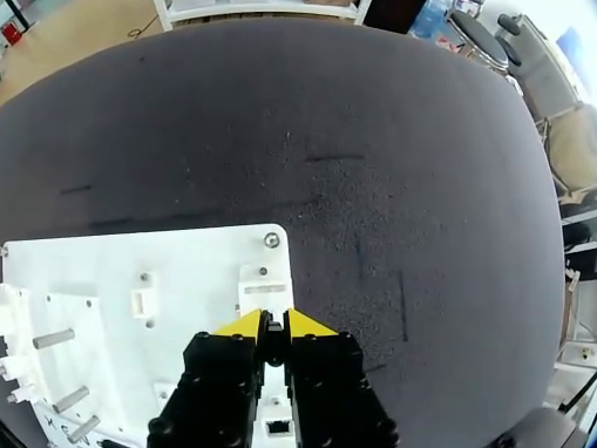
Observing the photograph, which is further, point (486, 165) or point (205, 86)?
point (486, 165)

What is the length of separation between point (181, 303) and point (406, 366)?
0.567ft

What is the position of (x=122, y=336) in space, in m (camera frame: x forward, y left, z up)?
(0.126, 0.120, -0.078)

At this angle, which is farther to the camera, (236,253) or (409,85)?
(409,85)

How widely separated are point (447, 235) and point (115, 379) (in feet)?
0.942

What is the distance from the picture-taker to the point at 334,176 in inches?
6.89

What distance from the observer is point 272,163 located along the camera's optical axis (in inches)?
6.69

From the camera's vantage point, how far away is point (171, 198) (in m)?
0.156

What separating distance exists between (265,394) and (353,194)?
0.498 feet

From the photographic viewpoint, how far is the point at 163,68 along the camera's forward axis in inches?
6.75

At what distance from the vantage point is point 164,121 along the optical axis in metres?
0.164

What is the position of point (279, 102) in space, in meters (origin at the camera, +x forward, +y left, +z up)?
(0.179, 0.014, 0.096)

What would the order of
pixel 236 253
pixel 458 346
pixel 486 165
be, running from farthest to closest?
pixel 486 165
pixel 458 346
pixel 236 253

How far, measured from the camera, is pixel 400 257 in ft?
0.566

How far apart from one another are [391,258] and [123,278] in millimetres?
188

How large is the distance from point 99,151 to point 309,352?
21.2 cm

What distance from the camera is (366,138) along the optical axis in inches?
7.27

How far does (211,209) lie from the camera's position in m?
0.159

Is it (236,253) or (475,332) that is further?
(475,332)

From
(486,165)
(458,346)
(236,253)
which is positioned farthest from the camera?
(486,165)

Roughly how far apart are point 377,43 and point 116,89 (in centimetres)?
27.3

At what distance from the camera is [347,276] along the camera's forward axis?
16.5cm

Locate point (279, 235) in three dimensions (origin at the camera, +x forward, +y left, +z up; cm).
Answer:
(15.2, 1.1, -0.7)
